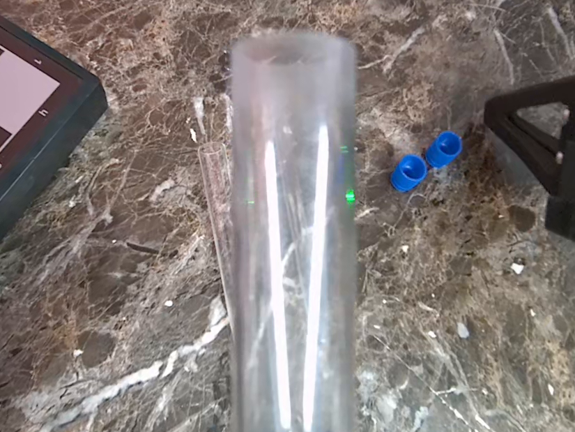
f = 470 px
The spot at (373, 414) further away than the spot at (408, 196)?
no

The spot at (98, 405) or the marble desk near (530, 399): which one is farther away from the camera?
the marble desk near (530, 399)

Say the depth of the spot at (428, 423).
24.5 centimeters

